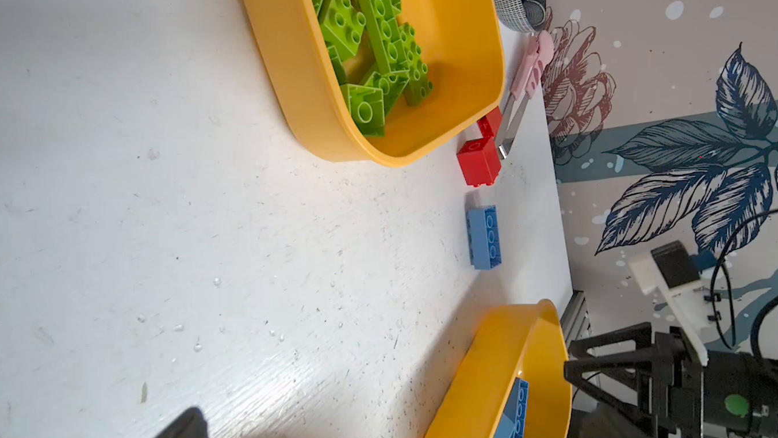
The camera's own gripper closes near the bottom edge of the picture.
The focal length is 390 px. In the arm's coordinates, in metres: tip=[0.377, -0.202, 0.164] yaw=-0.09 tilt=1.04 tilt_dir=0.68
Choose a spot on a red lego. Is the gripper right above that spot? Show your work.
Red lego: at (480, 163)
Where the gripper would land: (150, 355)
Gap right in the picture ~ 0.295 m
Gap up in the picture ~ 0.147 m
Picture right, in the arm's axes = (cos(yaw), sin(yaw)) = (cos(-0.09), sin(-0.09)) = (0.996, -0.090)
Picture up, in the arm's axes = (-sin(yaw), cos(yaw)) = (0.090, 0.996)
Move = gap right * picture right + gap up * picture up = 0.295 * (0.996, -0.090) + 0.147 * (0.090, 0.996) = (0.307, 0.120) m
New position = tip + move = (0.377, -0.202) + (0.307, 0.120) = (0.684, -0.082) m
Length of the move = sqrt(0.307**2 + 0.120**2) = 0.330 m
Lined up (within 0.02 m)? 0.330 >= 0.02, so no
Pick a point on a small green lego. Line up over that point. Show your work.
Small green lego: at (361, 96)
Where the gripper would land: (150, 355)
Gap right in the picture ~ 0.103 m
Gap up in the picture ~ 0.149 m
Picture right, in the arm's axes = (cos(yaw), sin(yaw)) = (cos(-0.09), sin(-0.09)) = (0.996, -0.090)
Picture up, in the arm's axes = (-sin(yaw), cos(yaw)) = (0.090, 0.996)
Move = gap right * picture right + gap up * picture up = 0.103 * (0.996, -0.090) + 0.149 * (0.090, 0.996) = (0.116, 0.139) m
New position = tip + move = (0.377, -0.202) + (0.116, 0.139) = (0.493, -0.063) m
Length of the move = sqrt(0.116**2 + 0.139**2) = 0.181 m
Lined up to begin with (within 0.02 m)? 0.181 >= 0.02, so no
